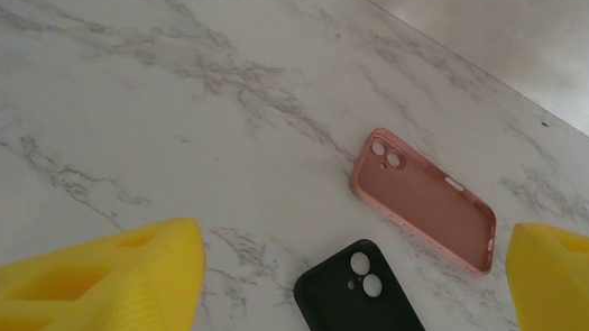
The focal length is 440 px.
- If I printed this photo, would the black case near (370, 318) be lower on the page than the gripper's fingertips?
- Yes.
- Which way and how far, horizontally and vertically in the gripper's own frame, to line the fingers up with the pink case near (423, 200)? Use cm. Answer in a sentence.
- The in-plane displacement from the gripper axis to the pink case near (423, 200) amounts to 5.9 centimetres right and 19.2 centimetres down.
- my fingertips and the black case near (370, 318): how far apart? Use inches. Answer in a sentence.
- The black case near (370, 318) sits 9.3 inches from the gripper's fingertips.
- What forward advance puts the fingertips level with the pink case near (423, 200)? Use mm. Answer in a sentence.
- Ignoring sideways offset, the pink case near (423, 200) is ahead of the fingertips along the gripper's axis by 233 millimetres.
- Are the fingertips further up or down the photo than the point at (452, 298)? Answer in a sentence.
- The fingertips are further up in the photo.
